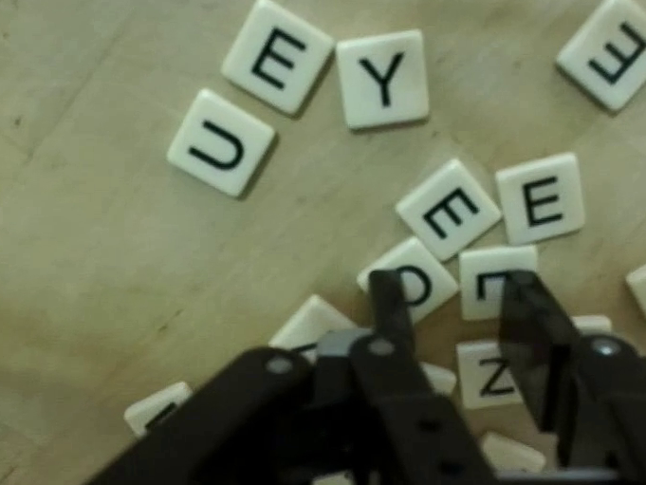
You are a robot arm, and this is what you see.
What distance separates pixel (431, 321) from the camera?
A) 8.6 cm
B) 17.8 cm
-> B)
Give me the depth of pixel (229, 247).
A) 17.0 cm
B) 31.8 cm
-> A)
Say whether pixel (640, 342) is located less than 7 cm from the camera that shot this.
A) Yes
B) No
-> B)
